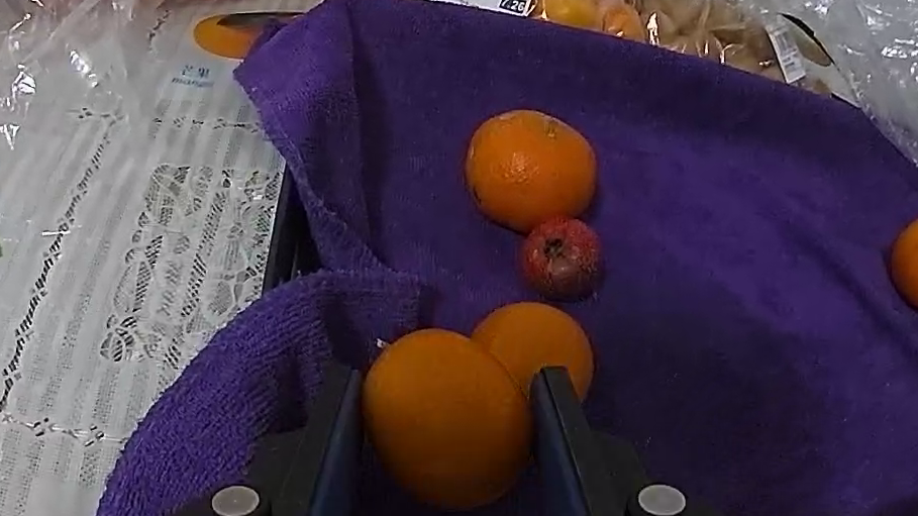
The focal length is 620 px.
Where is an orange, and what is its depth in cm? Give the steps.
Location: (446, 415)
Edge pixels: (385, 465), (508, 373)
Size in pixels = √((508 - 385)² + (465 - 373)²) = 154 px
Actual size ≈ 2.9 cm
Distance = focal length × actual size / size in pixels = 620 × 2.9 / 154 = 11.7 cm
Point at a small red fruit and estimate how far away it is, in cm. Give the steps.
Location: (558, 250)
Edge pixels: (521, 259), (600, 259)
Size in pixels = 600 - 521 = 79 px
Actual size ≈ 2.3 cm
Distance = focal length × actual size / size in pixels = 620 × 2.3 / 79 = 18.1 cm
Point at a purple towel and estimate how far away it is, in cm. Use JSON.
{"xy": [767, 370], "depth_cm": 18.0}
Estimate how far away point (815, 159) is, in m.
0.26
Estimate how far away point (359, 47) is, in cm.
21.5
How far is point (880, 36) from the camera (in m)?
0.28
